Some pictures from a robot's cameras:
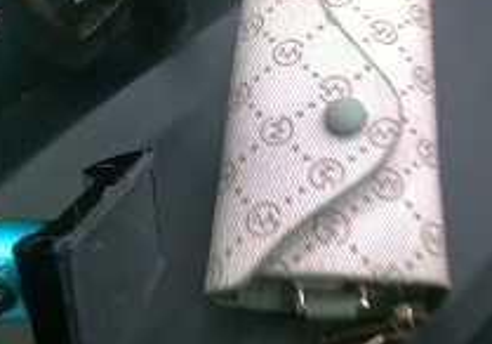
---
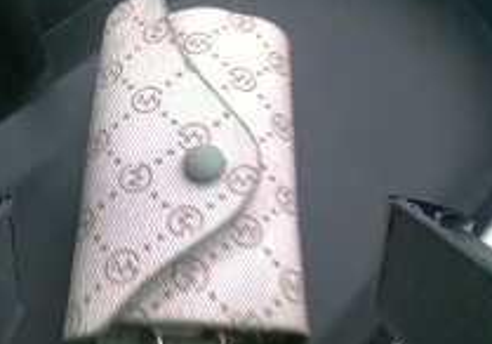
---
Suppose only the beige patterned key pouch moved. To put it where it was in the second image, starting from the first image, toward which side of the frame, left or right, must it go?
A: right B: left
B
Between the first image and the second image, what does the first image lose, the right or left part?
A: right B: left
A
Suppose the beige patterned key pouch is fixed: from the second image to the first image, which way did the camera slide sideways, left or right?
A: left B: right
A
